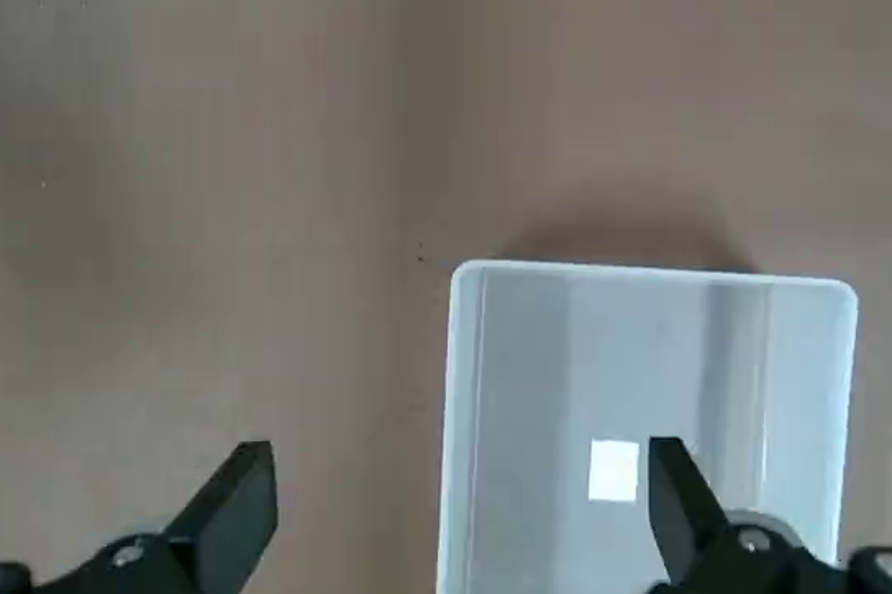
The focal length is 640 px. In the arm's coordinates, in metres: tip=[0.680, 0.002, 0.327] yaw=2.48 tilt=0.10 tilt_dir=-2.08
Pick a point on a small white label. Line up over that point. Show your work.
Small white label: at (615, 456)
Spot straight below the gripper: (499, 288)
Error right in the image ≈ 0.086 m
Error up in the image ≈ -0.127 m
Image right, in the arm's axes = (cos(yaw), sin(yaw)) = (cos(2.48), sin(2.48)) = (-0.789, 0.614)
Image up, in the arm's axes = (-sin(yaw), cos(yaw)) = (-0.614, -0.789)
Move = error right * image right + error up * image up = 0.086 * (-0.789, 0.614) + (-0.127) * (-0.614, -0.789) = (0.010, 0.153) m
Target = tip + move = (0.680, 0.002) + (0.010, 0.153) = (0.690, 0.155) m
Distance to move = sqrt(0.010^2 + 0.153^2) = 0.153 m
Lined up before the move (within 0.02 m)? 0.153 >= 0.02, so no
